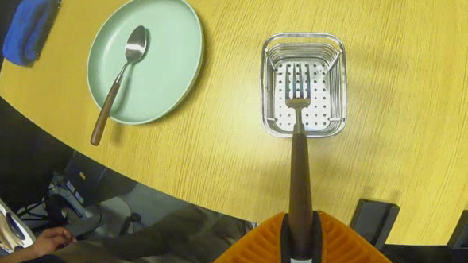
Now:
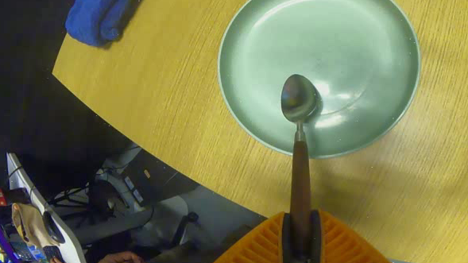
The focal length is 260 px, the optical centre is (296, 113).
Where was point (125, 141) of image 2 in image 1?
[66, 152]
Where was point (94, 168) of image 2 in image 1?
[46, 182]
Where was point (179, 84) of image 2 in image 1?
[74, 87]
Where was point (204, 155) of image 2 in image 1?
[90, 135]
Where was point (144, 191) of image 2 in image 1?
[83, 192]
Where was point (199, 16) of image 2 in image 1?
[84, 35]
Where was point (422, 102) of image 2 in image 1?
[217, 76]
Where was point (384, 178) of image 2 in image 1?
[195, 137]
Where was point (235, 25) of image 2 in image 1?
[99, 40]
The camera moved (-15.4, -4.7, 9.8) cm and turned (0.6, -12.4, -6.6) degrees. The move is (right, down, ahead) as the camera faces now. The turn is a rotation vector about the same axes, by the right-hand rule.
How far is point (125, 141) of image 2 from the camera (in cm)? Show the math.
Match in image 1: (66, 152)
Lens distortion: too large to triangulate
Depth by eye ~ 115.8 cm
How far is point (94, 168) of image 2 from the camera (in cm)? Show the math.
Match in image 1: (46, 182)
Lens distortion: too large to triangulate
Depth by eye ~ 107.6 cm
